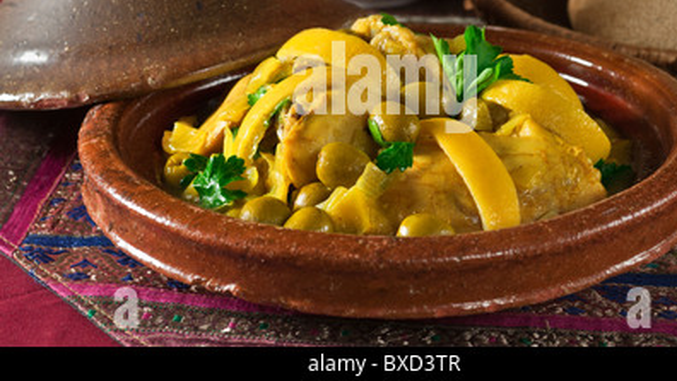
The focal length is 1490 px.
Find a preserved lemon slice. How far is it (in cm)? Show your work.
Pixel: (551, 115)
Opposite edges: (494, 82), (609, 147)
Size in the image = sqrt((609 - 494)**2 + (147 - 82)**2) = 132 px
True size ~ 5.8 cm
Depth = focal length * true size / size in the image = 1490 * 5.8 / 132 = 65.5 cm
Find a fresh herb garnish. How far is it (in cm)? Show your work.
Pixel: (481, 64)
Opposite edges: (436, 53), (527, 81)
Size in the image = sqrt((527 - 436)**2 + (81 - 53)**2) = 95 px
True size ~ 4.2 cm
Depth = focal length * true size / size in the image = 1490 * 4.2 / 95 = 65.9 cm
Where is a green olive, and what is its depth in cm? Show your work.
Pixel: (424, 226)
Opposite edges: (399, 226), (453, 229)
Size in the image = sqrt((453 - 399)**2 + (229 - 226)**2) = 54 px
True size ~ 2.2 cm
Depth = focal length * true size / size in the image = 1490 * 2.2 / 54 = 60.7 cm
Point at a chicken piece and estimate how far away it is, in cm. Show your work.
Pixel: (546, 171)
Opposite edges: (481, 134), (588, 204)
Size in the image = sqrt((588 - 481)**2 + (204 - 134)**2) = 128 px
True size ~ 5.5 cm
Depth = focal length * true size / size in the image = 1490 * 5.5 / 128 = 64.0 cm
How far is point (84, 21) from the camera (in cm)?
76.2
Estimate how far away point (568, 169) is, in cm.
63.9
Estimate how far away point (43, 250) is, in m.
0.683
